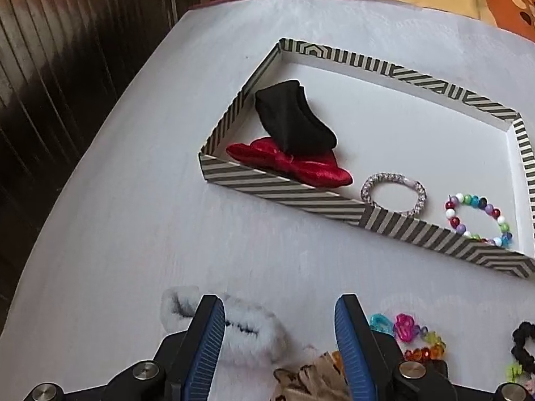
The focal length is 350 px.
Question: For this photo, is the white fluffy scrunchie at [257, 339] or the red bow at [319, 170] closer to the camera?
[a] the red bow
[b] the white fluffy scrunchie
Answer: [b]

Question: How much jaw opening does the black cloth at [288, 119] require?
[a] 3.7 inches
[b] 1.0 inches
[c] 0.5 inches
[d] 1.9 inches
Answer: [d]

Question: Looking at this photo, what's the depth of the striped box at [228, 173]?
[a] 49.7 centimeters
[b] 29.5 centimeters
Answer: [b]

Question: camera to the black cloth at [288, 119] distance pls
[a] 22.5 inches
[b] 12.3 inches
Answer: [b]

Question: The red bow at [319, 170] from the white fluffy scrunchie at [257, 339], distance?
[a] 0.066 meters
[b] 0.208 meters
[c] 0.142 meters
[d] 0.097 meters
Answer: [c]

